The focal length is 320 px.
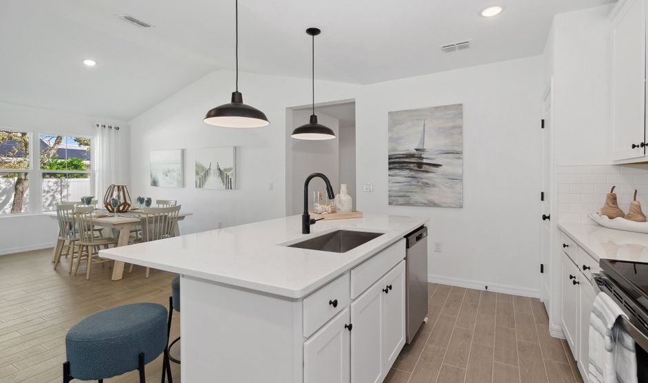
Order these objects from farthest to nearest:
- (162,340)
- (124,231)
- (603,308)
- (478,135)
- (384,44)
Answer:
(124,231) → (478,135) → (384,44) → (162,340) → (603,308)

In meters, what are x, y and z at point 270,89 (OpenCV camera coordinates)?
(-0.84, -1.62, 5.15)

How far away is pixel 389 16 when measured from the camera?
251 centimetres

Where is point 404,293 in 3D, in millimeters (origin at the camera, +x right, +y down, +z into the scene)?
(567, 705, 2250)

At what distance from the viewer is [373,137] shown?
423 centimetres

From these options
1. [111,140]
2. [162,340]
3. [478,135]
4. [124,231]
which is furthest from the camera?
[111,140]

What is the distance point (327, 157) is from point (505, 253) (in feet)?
12.3

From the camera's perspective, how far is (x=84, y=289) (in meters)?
3.79

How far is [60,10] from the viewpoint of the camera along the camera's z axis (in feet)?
11.6

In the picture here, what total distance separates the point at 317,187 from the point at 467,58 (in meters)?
3.62

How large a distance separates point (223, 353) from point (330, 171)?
17.4 ft

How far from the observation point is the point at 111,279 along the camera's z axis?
4.18 meters

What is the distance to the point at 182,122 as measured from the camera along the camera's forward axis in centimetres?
629

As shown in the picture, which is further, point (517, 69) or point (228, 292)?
point (517, 69)

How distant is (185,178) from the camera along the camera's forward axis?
6277 millimetres

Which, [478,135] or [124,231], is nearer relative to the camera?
[478,135]

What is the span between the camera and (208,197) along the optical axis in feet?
19.6

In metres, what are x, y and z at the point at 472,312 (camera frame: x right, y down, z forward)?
(1.41, 1.13, 3.02)

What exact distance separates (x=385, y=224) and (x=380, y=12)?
1.63m

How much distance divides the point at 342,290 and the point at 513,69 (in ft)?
10.5

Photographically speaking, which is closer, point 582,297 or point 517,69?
point 582,297

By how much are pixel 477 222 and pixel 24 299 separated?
4.93m

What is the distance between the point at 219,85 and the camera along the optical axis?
5776mm
